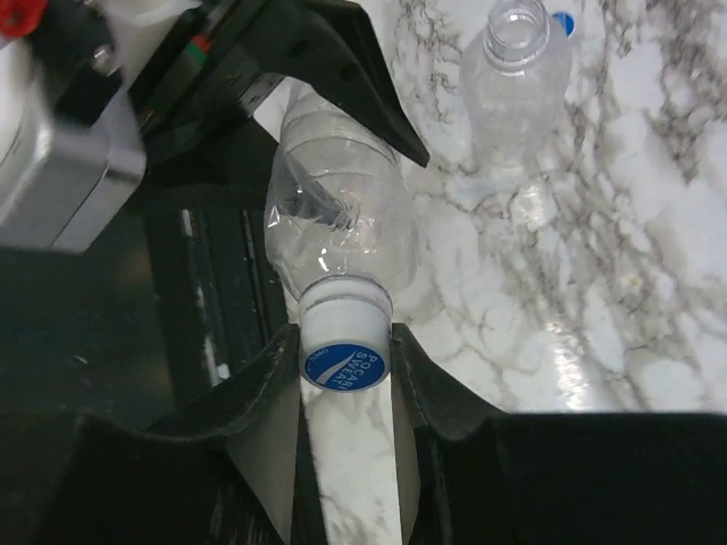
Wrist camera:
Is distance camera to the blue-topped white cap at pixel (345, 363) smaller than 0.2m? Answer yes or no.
yes
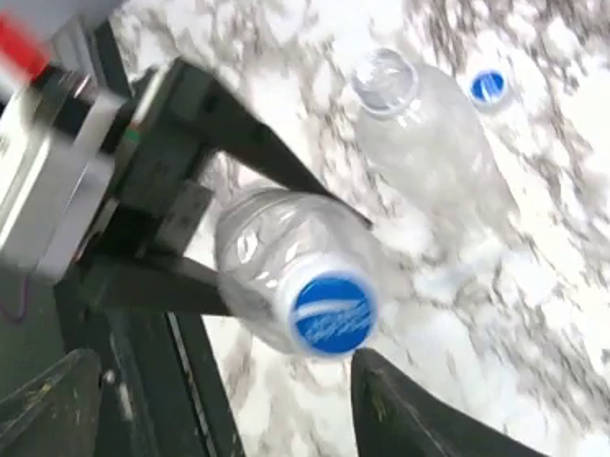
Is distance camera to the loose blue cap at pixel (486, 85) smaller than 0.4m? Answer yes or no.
no
